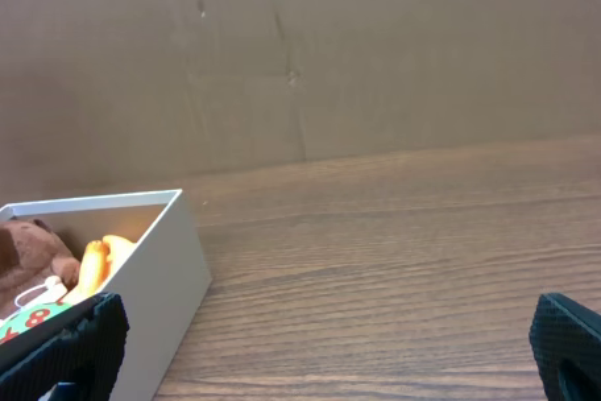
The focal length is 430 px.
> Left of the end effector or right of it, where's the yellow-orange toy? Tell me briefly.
Left, I think.
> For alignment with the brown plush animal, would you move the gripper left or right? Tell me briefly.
From what I can see, left.
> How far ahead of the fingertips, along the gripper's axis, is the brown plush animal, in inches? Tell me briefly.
8.2 inches.
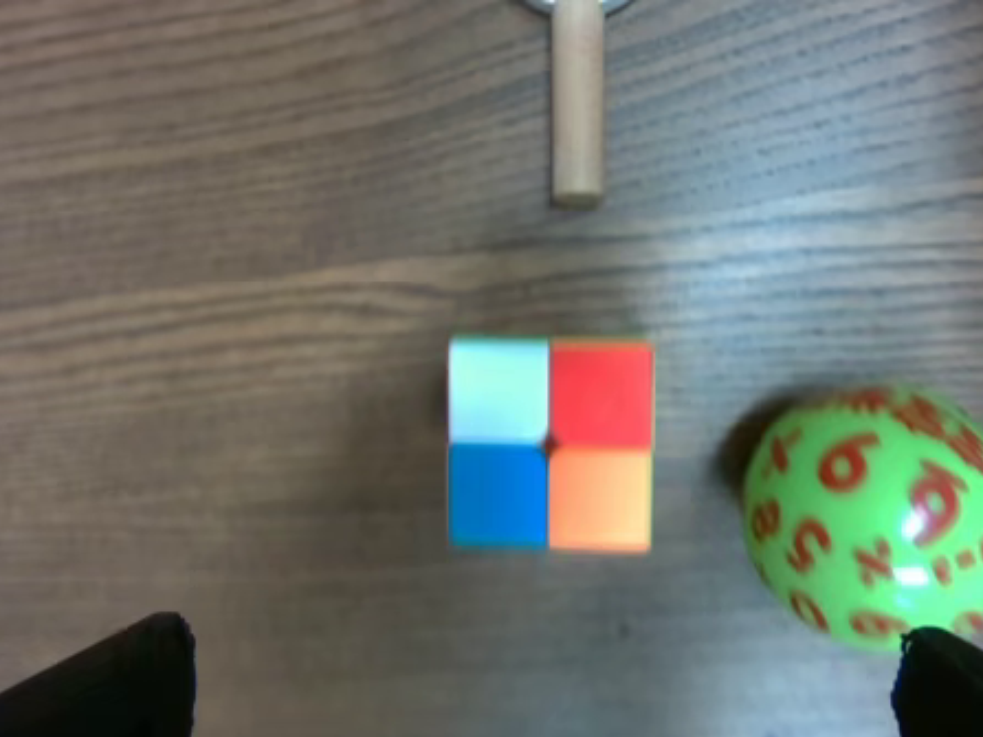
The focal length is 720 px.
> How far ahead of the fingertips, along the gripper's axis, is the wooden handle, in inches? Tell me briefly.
5.4 inches.
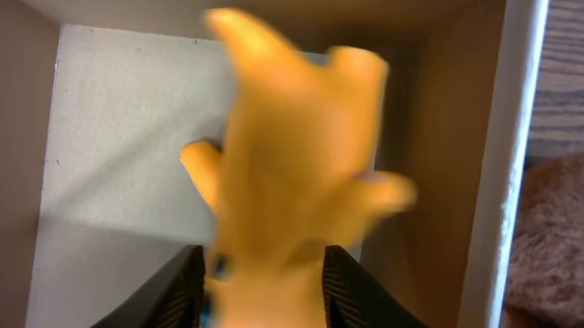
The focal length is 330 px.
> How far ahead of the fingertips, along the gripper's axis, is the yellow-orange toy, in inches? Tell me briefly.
0.8 inches.
